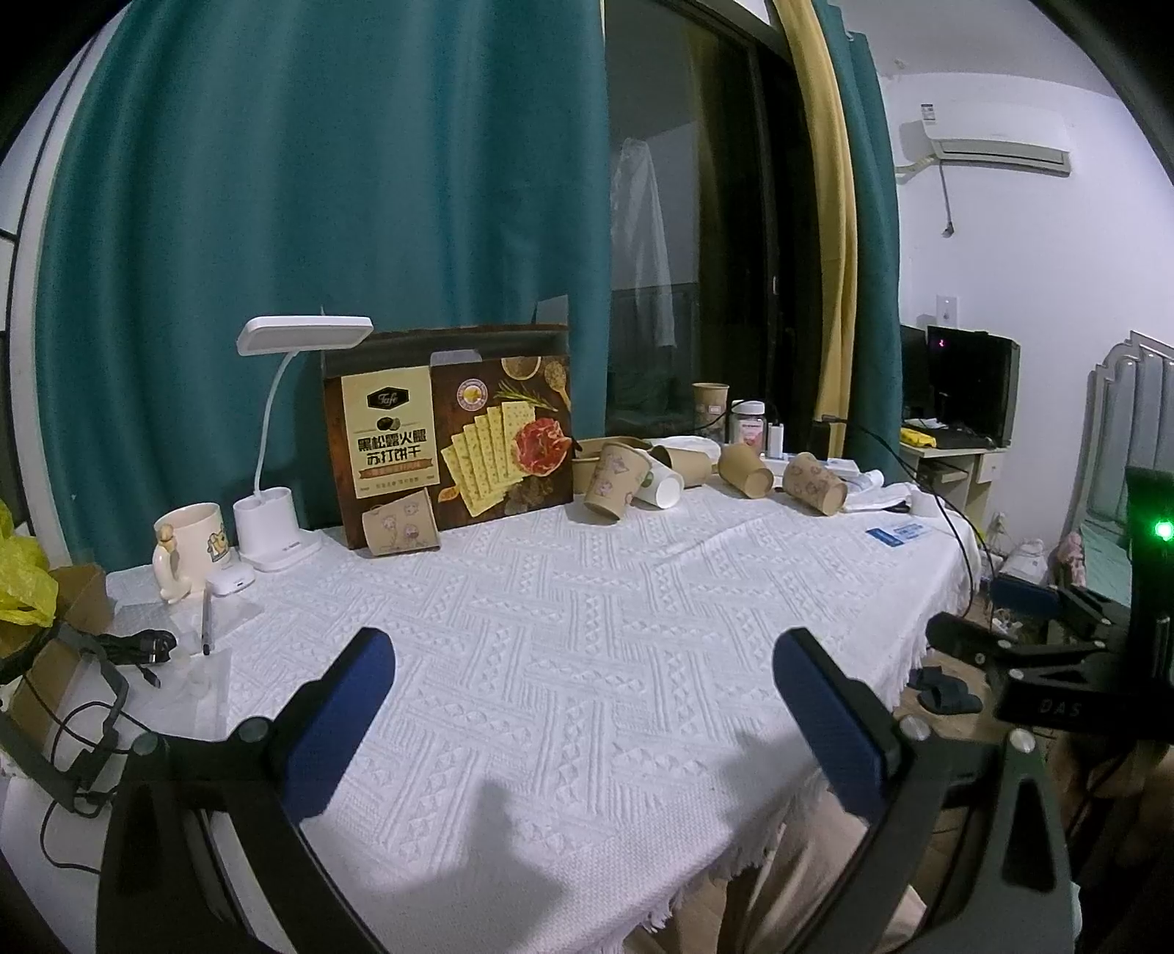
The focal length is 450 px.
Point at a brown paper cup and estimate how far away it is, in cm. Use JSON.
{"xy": [621, 468], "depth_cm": 58.1}
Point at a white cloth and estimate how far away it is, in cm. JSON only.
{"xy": [637, 220], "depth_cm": 147.4}
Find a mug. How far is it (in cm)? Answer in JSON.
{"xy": [193, 541], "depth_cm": 37.6}
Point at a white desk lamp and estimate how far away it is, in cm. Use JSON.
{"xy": [271, 538], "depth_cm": 47.4}
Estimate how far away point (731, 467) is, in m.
0.687
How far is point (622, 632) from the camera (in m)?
0.375
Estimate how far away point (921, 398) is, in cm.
145.9
